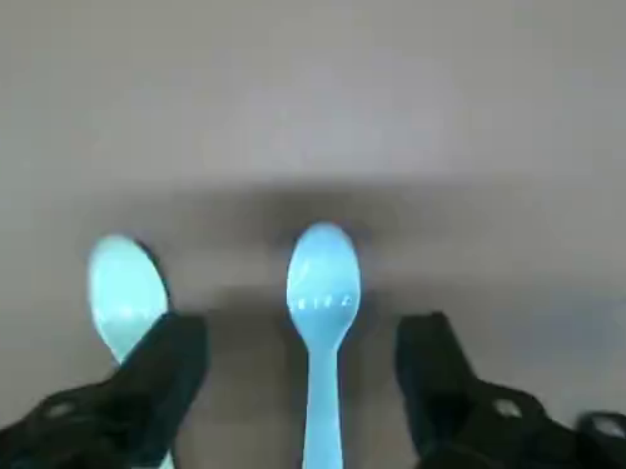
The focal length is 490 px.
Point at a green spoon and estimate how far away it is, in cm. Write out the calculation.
Position in the image: (122, 289)
Edge pixels: (91, 308), (165, 280)
Size in the image = sqrt((165 - 91)**2 + (308 - 280)**2) = 79 px
Physical size ~ 3.5 cm
Distance from the camera = focal length * physical size / size in the image = 490 * 3.5 / 79 = 21.7 cm
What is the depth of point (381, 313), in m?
0.219
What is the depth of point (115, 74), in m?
0.217
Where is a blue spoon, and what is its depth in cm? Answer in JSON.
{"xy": [321, 299], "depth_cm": 20.6}
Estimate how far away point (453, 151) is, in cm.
22.0
